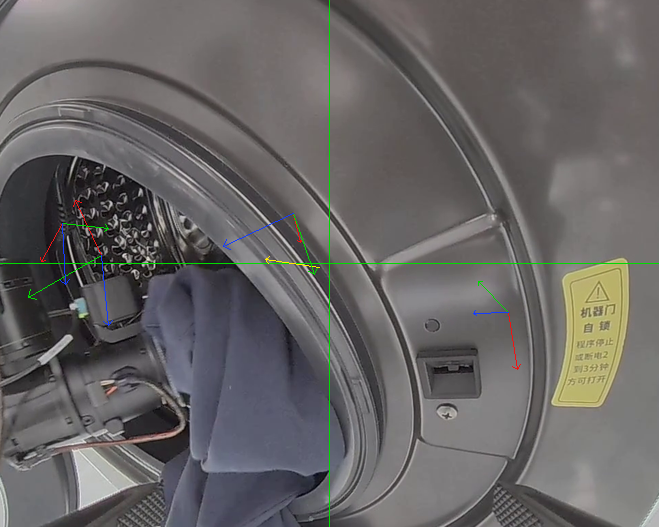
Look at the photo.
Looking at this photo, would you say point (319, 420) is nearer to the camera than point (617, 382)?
Nope.
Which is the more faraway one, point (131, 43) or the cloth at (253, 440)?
cloth at (253, 440)
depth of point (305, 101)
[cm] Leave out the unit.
9.7
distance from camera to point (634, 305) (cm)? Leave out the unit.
8.2
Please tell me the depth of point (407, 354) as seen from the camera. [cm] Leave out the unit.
12.7
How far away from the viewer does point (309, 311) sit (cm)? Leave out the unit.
12.9
